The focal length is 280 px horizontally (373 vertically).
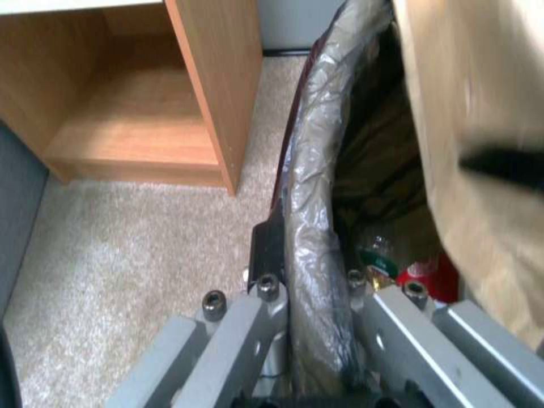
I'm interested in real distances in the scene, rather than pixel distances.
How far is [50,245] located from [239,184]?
1.244ft

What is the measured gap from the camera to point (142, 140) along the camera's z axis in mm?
535

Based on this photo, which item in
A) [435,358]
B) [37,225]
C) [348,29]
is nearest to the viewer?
[435,358]

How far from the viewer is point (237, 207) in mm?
533

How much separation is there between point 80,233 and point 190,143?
0.855ft

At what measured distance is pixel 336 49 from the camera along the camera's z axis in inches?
4.66

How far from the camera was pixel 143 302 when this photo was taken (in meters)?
0.478

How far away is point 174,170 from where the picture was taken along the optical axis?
1.756 ft

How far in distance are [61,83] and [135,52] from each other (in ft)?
0.539

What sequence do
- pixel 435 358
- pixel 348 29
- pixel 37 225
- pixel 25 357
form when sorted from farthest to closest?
pixel 37 225
pixel 25 357
pixel 348 29
pixel 435 358

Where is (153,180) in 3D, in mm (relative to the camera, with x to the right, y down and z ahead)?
(-240, -41, 568)

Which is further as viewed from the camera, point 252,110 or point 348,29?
point 252,110

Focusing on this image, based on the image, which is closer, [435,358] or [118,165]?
[435,358]

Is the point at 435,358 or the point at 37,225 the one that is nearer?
the point at 435,358

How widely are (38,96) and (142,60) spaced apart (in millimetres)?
211

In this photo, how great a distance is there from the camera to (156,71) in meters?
0.619

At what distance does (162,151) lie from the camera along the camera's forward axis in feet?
1.693

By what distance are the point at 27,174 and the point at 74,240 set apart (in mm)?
139

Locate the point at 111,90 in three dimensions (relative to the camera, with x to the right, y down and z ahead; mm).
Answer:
(-351, -193, 608)

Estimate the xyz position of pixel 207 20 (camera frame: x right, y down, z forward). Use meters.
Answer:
(-0.081, -0.182, 0.356)

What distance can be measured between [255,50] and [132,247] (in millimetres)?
395

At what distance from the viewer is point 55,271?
0.515 m

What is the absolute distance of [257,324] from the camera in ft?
0.284
